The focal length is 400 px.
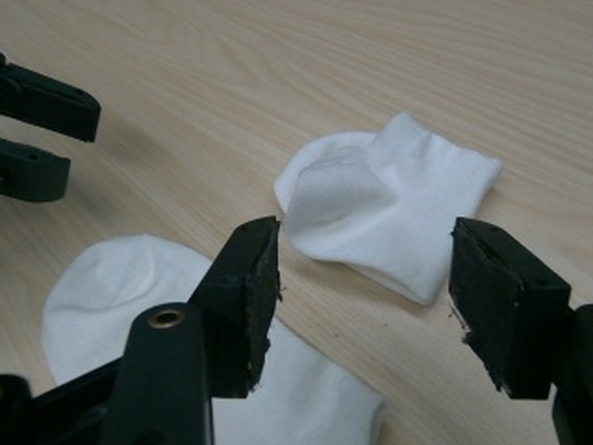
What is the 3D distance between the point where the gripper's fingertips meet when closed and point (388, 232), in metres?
0.07

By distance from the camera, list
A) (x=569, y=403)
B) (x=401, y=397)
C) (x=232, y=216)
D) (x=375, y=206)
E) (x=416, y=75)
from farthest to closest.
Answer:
1. (x=416, y=75)
2. (x=232, y=216)
3. (x=375, y=206)
4. (x=401, y=397)
5. (x=569, y=403)

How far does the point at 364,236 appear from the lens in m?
0.17

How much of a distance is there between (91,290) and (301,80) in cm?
17.3

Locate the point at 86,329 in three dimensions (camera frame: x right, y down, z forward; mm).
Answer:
(-91, 47, 184)

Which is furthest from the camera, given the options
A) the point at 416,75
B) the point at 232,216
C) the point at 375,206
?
the point at 416,75

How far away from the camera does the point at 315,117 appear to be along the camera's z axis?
24.3cm

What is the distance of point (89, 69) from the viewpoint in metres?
0.31

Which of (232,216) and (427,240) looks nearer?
(427,240)

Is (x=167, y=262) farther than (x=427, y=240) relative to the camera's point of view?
Yes

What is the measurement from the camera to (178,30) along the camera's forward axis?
32.1 centimetres

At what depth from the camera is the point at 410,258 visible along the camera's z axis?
0.17 meters

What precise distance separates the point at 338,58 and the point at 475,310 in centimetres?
23.0

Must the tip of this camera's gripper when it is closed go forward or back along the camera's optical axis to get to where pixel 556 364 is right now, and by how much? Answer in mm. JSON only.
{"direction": "back", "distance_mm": 44}

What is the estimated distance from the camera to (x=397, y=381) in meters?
0.15

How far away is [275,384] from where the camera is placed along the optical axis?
0.16m

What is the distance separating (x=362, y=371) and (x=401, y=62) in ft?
0.65

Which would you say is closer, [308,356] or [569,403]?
[569,403]

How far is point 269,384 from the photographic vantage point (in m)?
0.16

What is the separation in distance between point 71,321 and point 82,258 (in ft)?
0.11

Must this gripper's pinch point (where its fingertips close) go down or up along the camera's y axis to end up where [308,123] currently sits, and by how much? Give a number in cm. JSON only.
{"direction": "up", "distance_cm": 6.6}

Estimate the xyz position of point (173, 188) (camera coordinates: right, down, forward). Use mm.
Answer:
(-68, -19, 231)

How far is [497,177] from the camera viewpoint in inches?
7.83

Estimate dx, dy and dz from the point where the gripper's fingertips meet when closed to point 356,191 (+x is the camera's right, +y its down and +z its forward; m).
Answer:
(0.009, -0.020, 0.067)

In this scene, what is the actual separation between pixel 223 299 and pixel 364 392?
102 millimetres

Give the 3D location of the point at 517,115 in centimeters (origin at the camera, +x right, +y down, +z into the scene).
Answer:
(12.7, -6.1, 21.9)
